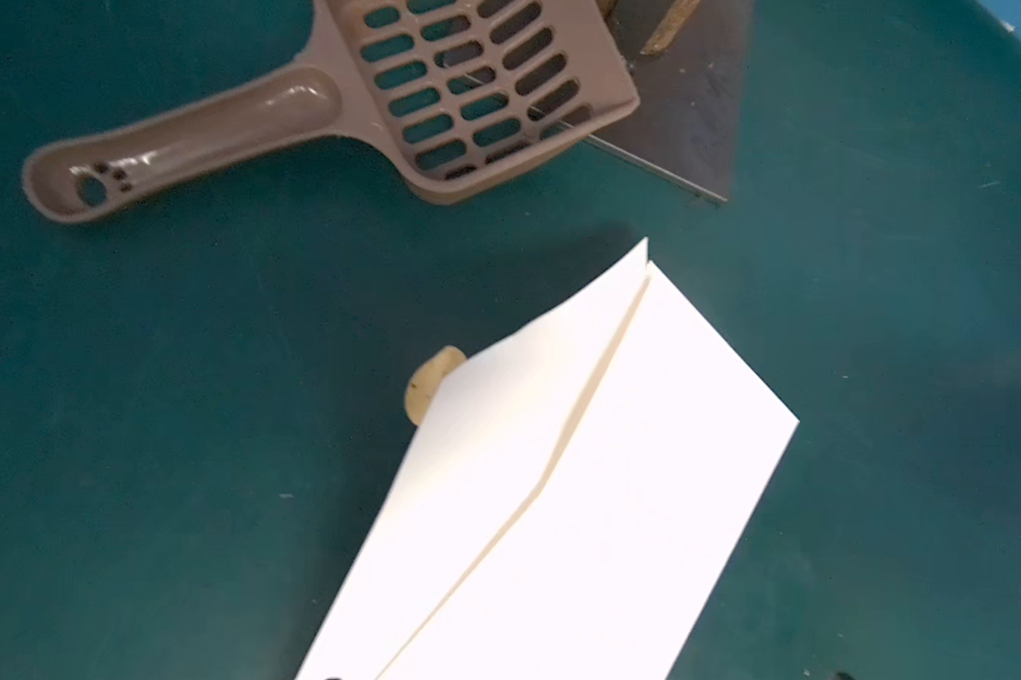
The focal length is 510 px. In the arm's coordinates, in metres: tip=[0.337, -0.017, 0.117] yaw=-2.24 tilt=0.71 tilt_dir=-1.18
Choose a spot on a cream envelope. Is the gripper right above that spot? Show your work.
Cream envelope: pixel (596, 450)
Going straight down, the gripper lands at: (479, 569)
Offset right in the picture ≈ 0.048 m
Offset up in the picture ≈ 0.041 m
Picture right, in the arm's axes = (cos(yaw), sin(yaw)) = (cos(-2.24), sin(-2.24)) = (-0.620, -0.784)
Picture up, in the arm's axes = (-sin(yaw), cos(yaw)) = (0.784, -0.620)
Move = offset right × picture right + offset up × picture up = 0.048 × (-0.620, -0.784) + 0.041 × (0.784, -0.620) = (0.002, -0.063) m
New position = tip + move = (0.337, -0.017) + (0.002, -0.063) = (0.339, -0.080) m
Distance to move = √(0.002² + (-0.063)²) = 0.063 m
Lined up (within 0.02 m)? 0.063 ≥ 0.02, so no
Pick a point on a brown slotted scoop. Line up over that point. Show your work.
Brown slotted scoop: pixel (460, 63)
Going straight down, the gripper lands at: (479, 569)
Offset right in the picture ≈ -0.013 m
Offset up in the picture ≈ 0.190 m
Picture right, in the arm's axes = (cos(yaw), sin(yaw)) = (cos(-2.24), sin(-2.24)) = (-0.620, -0.784)
Picture up, in the arm's axes = (-sin(yaw), cos(yaw)) = (0.784, -0.620)
Move = offset right × picture right + offset up × picture up = -0.013 × (-0.620, -0.784) + 0.190 × (0.784, -0.620) = (0.157, -0.108) m
New position = tip + move = (0.337, -0.017) + (0.157, -0.108) = (0.494, -0.125) m
Distance to move = √(0.157² + (-0.108)²) = 0.191 m
Lined up before moving (within 0.02 m)? 0.191 ≥ 0.02, so no
